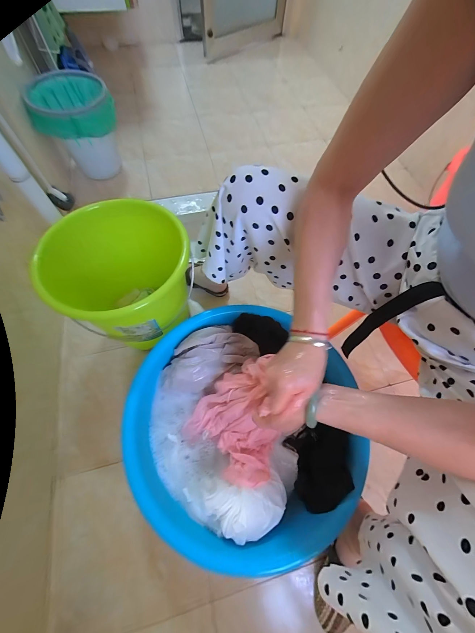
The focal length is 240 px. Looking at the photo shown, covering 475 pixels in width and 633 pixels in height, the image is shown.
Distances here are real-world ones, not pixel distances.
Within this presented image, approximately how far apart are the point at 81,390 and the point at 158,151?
1.16 m

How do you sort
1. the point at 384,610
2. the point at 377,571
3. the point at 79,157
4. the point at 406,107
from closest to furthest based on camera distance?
the point at 406,107 < the point at 384,610 < the point at 377,571 < the point at 79,157

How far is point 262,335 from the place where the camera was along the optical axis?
60.3cm

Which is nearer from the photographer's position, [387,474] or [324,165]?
[324,165]

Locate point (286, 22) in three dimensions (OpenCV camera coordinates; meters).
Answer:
(0.355, -2.144, 1.755)

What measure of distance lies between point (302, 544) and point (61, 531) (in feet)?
1.77

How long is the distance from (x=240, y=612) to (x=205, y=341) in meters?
0.56

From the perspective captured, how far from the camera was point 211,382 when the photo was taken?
1.832 feet

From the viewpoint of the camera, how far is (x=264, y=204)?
1.214ft

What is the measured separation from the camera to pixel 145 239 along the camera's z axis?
631 millimetres

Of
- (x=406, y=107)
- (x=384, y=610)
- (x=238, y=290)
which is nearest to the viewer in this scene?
(x=406, y=107)

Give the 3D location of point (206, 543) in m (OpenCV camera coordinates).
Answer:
(-0.054, 0.394, 0.417)

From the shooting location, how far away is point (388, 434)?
0.28 m

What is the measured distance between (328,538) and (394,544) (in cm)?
12.8

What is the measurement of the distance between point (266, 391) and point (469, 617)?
27.9 centimetres

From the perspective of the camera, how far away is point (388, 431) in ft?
0.93

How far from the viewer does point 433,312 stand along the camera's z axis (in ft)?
1.10

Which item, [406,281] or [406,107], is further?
[406,281]

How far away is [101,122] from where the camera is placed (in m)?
0.87

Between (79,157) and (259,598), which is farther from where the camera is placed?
(79,157)

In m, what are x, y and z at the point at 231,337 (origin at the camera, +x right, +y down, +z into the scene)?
(-0.014, 0.051, 0.577)

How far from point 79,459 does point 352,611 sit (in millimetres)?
605

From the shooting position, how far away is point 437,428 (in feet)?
0.83
